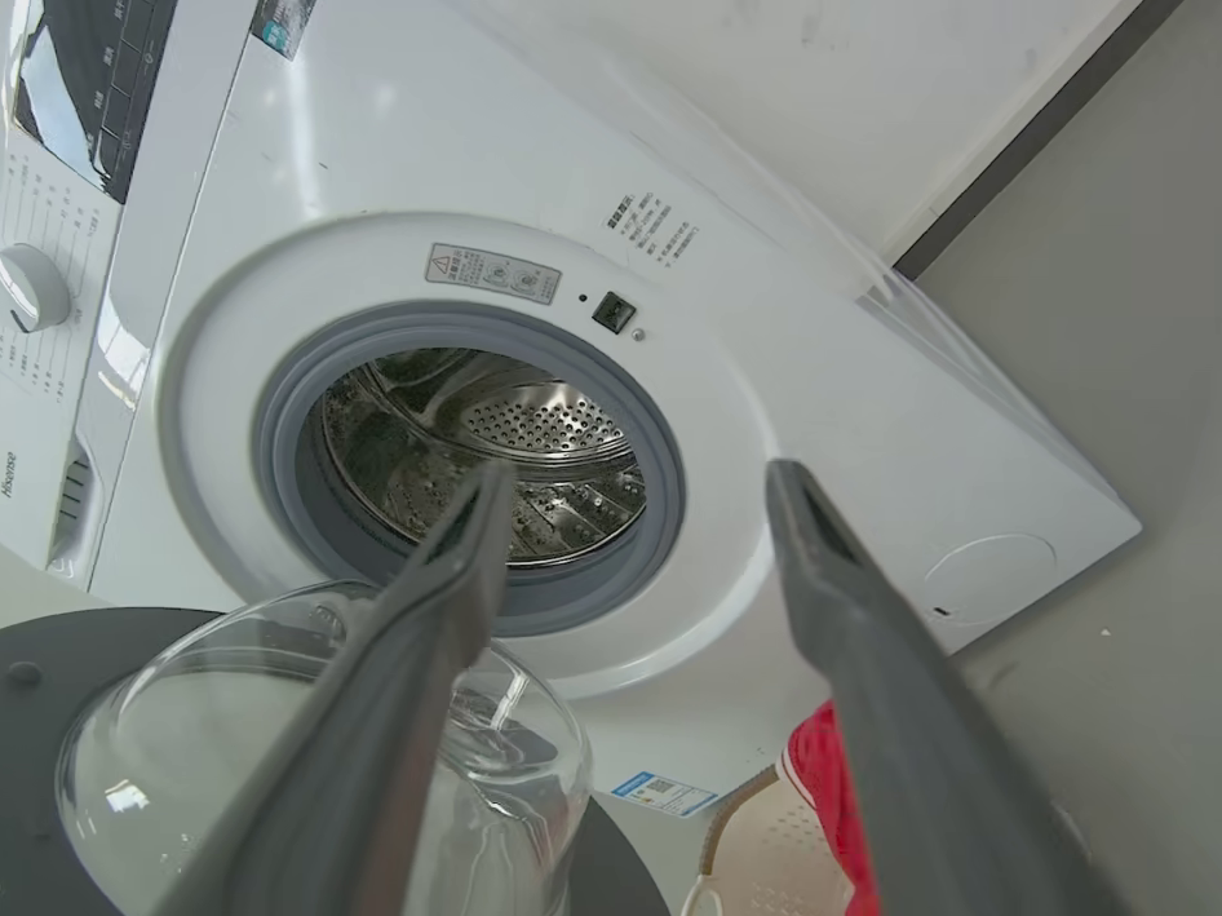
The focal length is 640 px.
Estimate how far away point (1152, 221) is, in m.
0.68
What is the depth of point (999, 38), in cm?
80.4
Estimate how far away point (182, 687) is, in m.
0.33
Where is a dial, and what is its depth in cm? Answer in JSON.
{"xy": [30, 286], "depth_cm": 39.9}
